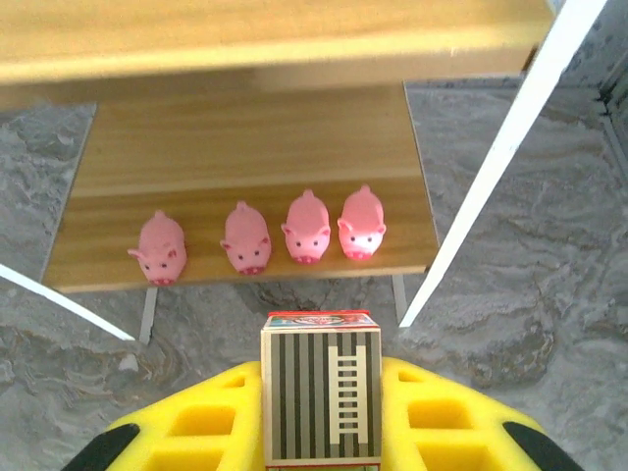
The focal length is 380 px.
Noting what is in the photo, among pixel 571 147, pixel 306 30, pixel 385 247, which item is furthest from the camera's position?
pixel 571 147

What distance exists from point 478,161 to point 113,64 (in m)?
0.481

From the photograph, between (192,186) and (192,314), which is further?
(192,314)

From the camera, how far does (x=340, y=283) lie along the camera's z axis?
1.440 ft

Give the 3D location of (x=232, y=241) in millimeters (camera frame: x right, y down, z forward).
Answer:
(-56, 4, 256)

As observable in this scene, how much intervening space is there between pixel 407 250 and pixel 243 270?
0.384 ft

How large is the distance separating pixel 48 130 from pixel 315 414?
66.6 centimetres

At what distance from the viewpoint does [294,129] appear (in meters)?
0.337

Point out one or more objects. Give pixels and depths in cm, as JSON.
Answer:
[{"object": "striped blocky toy", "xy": [321, 383], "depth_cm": 7.7}]

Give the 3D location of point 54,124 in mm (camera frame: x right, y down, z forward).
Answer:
(-397, -170, 577)

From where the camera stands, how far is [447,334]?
1.334 ft

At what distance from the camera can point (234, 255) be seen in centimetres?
25.8

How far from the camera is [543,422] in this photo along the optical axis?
363 mm

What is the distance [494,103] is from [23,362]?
68.3cm

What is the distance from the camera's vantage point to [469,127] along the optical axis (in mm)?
539

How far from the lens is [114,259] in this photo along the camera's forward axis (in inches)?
11.19

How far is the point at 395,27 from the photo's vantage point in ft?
0.408

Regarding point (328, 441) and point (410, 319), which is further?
point (410, 319)
